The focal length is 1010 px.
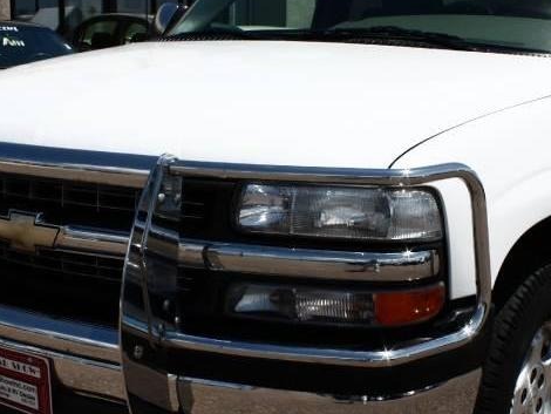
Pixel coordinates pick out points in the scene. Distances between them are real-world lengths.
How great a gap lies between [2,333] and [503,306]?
48.6 inches

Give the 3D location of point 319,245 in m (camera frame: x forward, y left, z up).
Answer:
(2.13, -0.09, -0.08)

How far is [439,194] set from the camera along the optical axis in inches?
84.8

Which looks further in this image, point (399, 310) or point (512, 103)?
point (512, 103)

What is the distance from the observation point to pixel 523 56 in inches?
120

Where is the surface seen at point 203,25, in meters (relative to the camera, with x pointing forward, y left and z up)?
(3.83, 0.27, 0.68)

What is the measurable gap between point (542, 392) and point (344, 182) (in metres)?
1.13

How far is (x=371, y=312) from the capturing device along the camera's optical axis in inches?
83.2

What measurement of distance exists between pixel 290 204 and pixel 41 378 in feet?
2.55

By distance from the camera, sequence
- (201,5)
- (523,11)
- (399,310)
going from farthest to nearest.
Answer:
(201,5), (523,11), (399,310)

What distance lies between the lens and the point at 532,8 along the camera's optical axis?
330 centimetres

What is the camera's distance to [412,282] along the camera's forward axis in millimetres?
2114

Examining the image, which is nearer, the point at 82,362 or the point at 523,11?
the point at 82,362

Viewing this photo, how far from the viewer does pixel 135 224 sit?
2.22 metres

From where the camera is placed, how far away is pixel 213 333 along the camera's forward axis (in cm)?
218

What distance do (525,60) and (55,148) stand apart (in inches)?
55.7

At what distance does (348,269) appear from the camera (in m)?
2.09

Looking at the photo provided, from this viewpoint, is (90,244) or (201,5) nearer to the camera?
(90,244)

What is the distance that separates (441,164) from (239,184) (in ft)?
1.44

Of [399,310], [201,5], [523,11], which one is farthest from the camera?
[201,5]

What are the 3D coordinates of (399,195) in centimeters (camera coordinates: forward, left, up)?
(212, -26, 2)

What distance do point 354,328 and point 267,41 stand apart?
5.04 ft

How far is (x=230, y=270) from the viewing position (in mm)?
2160
